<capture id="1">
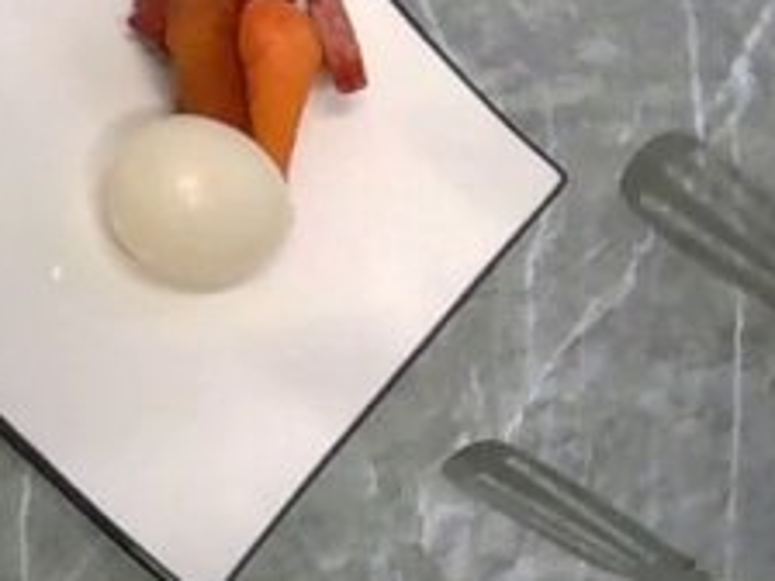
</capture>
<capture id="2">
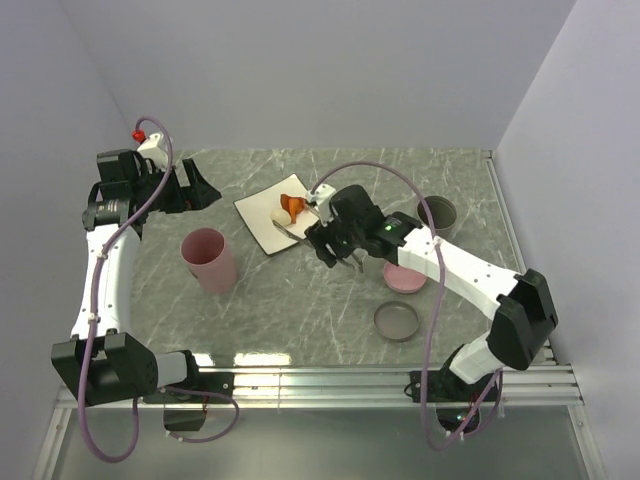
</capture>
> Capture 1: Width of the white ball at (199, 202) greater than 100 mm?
No.
